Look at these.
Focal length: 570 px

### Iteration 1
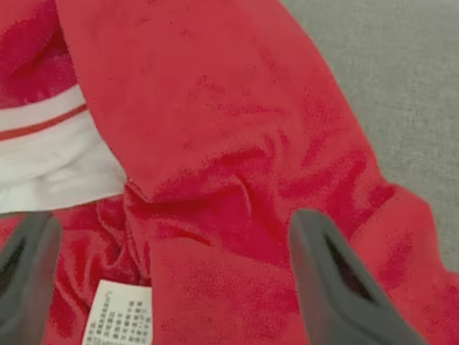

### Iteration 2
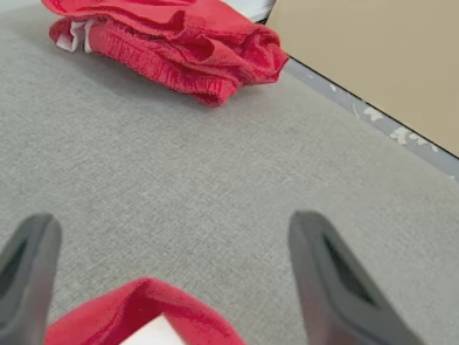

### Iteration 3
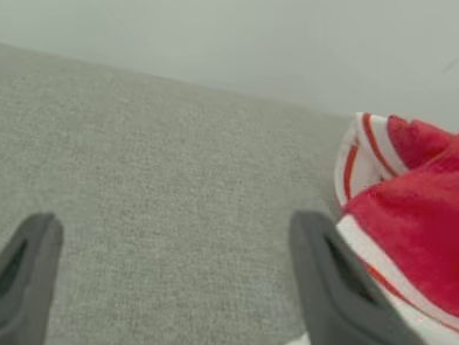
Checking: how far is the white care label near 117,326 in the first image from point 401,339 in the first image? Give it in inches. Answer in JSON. {"estimate_in": 4.1}
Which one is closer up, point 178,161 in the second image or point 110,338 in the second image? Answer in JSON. {"estimate": "point 110,338 in the second image"}
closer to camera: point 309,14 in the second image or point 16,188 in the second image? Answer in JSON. {"estimate": "point 16,188 in the second image"}
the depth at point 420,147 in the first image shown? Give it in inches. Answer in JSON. {"estimate_in": 9.2}
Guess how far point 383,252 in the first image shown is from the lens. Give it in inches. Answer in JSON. {"estimate_in": 6.7}
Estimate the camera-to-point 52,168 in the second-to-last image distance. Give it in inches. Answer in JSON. {"estimate_in": 12.3}
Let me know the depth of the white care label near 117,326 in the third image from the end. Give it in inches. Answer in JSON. {"estimate_in": 6.4}
